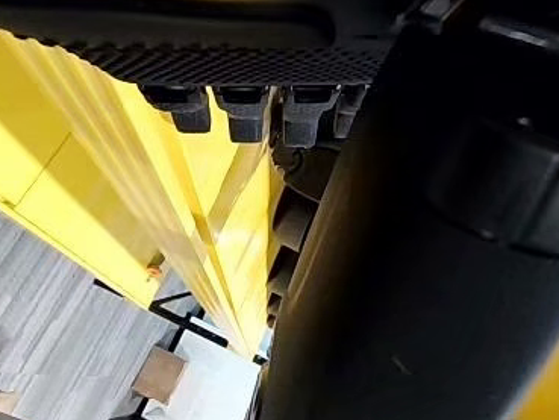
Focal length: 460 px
farther item, the point at (x=335, y=17) vs the point at (x=176, y=84): point at (x=176, y=84)
Distance (the point at (x=176, y=84), the point at (x=12, y=308)) (centimetres): 122.6
camera-nearest of the point at (x=34, y=290) and the point at (x=35, y=35): point at (x=35, y=35)
